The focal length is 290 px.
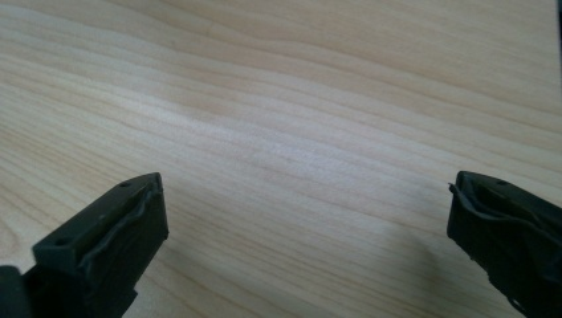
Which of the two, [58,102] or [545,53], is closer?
[58,102]

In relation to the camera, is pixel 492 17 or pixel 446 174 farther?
pixel 492 17

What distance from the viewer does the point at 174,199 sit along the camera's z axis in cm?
10.4

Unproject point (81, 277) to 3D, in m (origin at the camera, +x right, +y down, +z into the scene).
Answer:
(-0.036, 0.022, 0.052)

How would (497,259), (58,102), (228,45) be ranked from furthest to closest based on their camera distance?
(228,45) > (58,102) > (497,259)

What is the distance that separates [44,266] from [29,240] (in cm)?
6.4

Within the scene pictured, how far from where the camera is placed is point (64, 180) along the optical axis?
0.105 meters

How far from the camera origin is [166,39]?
0.466 ft

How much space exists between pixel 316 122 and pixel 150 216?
0.074 metres

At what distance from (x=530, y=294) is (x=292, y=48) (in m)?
0.124

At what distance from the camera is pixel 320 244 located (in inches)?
3.93

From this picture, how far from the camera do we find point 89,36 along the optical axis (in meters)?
0.140

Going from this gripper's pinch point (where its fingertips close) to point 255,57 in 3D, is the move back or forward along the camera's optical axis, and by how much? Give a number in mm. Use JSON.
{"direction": "forward", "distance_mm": 27}

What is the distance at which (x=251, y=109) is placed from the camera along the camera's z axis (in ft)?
0.406

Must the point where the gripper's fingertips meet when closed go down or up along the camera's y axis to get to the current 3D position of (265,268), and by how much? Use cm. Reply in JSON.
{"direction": "down", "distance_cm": 3.0}

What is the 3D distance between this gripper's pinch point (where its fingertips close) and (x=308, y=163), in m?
0.005

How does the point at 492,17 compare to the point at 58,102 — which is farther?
the point at 492,17

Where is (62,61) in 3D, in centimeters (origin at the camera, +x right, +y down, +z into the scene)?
(-9.9, -4.4, 13.0)

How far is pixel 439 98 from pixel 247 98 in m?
0.087

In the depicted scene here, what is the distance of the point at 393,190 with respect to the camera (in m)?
0.110

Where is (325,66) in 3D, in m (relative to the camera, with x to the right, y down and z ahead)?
(0.021, -0.043, 0.135)

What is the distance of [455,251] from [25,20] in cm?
21.8

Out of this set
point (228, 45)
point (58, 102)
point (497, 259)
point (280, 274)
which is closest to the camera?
point (497, 259)

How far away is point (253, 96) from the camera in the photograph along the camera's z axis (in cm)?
12.8

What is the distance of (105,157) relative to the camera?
0.110 m

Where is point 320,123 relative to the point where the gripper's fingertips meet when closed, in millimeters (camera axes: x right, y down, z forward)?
(8, -21, 9)

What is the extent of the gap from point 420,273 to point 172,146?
103 millimetres
